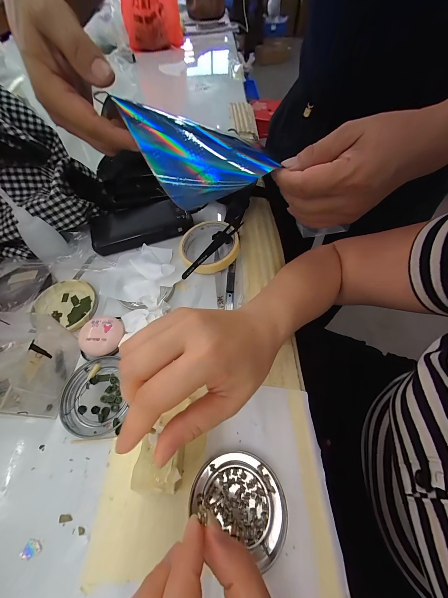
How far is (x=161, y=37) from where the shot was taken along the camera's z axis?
989 millimetres

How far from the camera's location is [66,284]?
1.022 feet

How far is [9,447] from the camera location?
0.688 feet

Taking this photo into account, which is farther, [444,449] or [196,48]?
[196,48]

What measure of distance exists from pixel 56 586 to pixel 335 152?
42.8 cm

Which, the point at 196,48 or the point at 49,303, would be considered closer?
the point at 49,303

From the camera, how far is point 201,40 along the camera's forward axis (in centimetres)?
144.8

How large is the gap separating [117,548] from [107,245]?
33.8 centimetres

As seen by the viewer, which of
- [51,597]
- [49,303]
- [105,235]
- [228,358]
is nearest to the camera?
[228,358]

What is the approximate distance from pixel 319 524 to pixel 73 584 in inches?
7.85

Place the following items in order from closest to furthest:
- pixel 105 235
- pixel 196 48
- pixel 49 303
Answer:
pixel 49 303
pixel 105 235
pixel 196 48

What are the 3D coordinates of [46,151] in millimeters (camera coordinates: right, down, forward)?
(-252, -206, 317)

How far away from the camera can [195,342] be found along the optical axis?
130 millimetres

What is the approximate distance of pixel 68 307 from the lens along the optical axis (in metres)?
0.30

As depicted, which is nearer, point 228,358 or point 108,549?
point 228,358

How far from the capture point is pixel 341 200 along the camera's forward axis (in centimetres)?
21.6

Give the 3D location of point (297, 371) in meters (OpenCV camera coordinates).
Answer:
(0.082, 0.083, 0.253)

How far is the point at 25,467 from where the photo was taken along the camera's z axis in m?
0.20

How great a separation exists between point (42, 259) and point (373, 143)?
1.369 feet

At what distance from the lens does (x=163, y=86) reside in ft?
3.02

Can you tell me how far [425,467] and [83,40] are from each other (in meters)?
0.44

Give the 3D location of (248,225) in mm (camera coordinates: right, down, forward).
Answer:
(39, -118, 372)

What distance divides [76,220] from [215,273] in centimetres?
22.5
